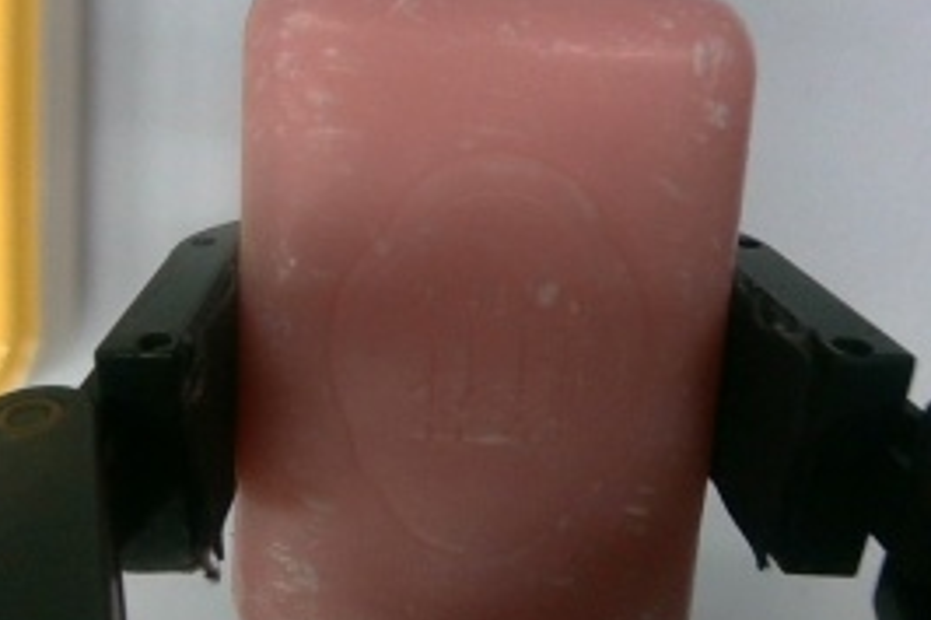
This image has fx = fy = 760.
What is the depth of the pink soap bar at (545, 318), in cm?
7.1
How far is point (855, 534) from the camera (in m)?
0.07
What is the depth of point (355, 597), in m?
0.07
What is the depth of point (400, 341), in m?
0.07
